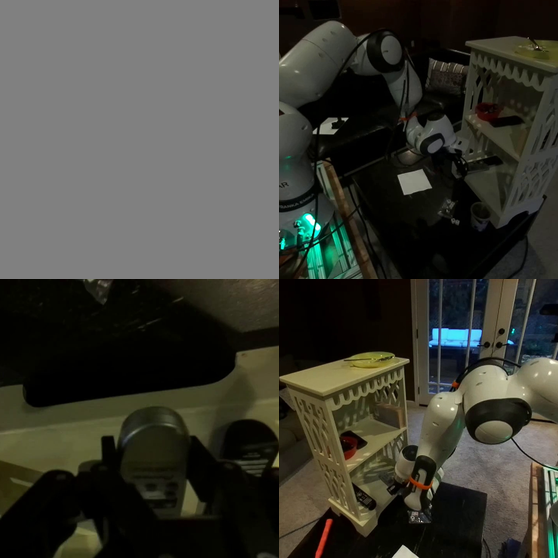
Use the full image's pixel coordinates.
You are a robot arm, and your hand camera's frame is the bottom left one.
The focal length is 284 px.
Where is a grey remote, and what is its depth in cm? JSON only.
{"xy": [153, 450], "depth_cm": 15.7}
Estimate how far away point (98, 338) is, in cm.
32.0
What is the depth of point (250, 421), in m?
0.273
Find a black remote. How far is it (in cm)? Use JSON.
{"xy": [252, 446], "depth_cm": 26.6}
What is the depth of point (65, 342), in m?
0.325
